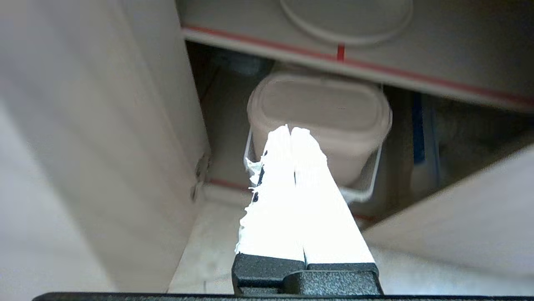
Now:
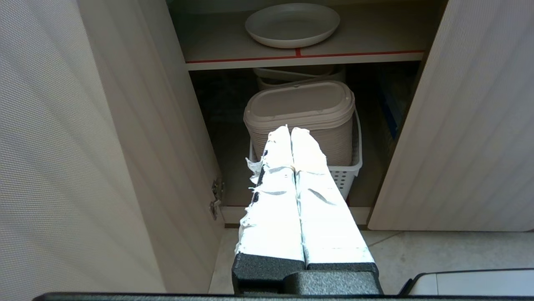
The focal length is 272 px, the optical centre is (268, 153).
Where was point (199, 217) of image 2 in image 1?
[175, 210]
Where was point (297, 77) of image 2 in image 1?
hidden
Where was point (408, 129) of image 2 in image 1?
[444, 195]
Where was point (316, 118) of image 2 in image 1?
[337, 142]
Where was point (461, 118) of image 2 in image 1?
[514, 203]
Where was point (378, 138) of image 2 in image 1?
[394, 144]
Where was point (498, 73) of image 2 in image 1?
out of view
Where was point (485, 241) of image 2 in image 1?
[461, 271]
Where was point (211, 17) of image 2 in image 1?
out of view
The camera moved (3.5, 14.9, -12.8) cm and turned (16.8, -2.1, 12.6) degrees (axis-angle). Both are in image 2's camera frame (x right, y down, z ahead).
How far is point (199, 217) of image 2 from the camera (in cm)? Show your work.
In image 1: (175, 210)
Lens distortion: small
With the camera's turn undone = (175, 210) rotated by (-16.8, 2.1, -12.6) degrees = (201, 321)
Disparity in y = 321 - 217 = 104 px
Pixels from centre = 321 - 153 = 168 px
Depth = (focal length * move down - pixels from centre * move ahead) / disparity = (272 * 14.9 - 168 * (-12.8)) / 104 = (4052.8 - (-2150.4)) / 104 = 6203.2 / 104 = 59.6 cm
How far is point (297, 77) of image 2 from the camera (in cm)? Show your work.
In image 1: hidden, so can't triangulate
Depth: about 66.8 cm
